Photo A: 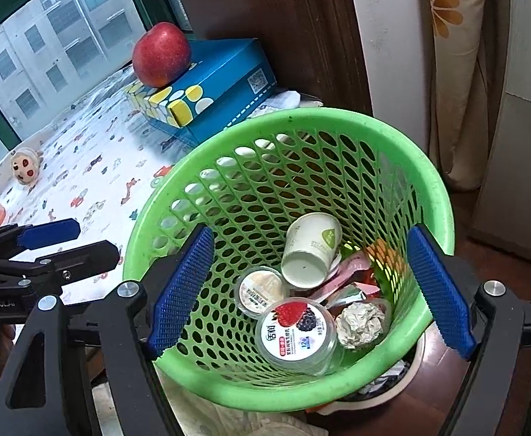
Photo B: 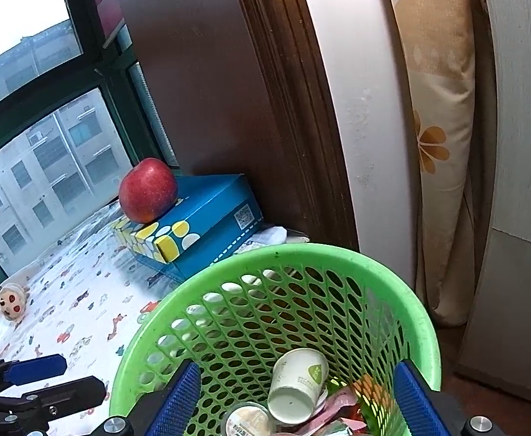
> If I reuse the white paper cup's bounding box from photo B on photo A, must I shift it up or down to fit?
up
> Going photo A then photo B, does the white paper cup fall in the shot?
yes
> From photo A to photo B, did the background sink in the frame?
yes
